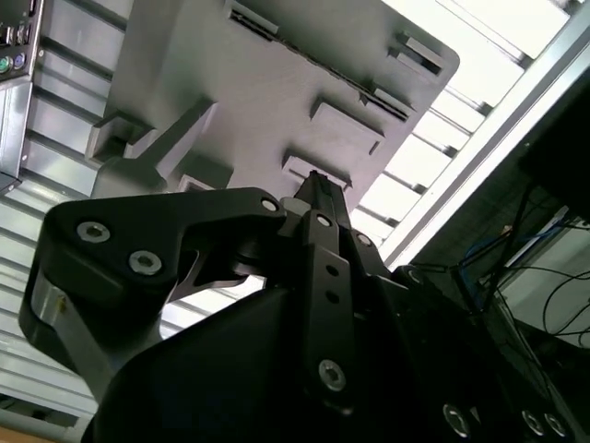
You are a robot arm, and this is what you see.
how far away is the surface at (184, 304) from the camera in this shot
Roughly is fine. 0.40 m
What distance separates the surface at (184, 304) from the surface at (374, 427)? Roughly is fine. 0.37 m
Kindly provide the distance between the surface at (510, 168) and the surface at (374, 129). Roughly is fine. 1.11 m
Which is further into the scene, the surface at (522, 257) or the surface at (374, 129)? the surface at (522, 257)
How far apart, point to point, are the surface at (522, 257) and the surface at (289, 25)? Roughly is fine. 1.20 m
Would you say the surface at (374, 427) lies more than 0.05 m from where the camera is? yes
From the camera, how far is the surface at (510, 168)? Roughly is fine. 1.17 m
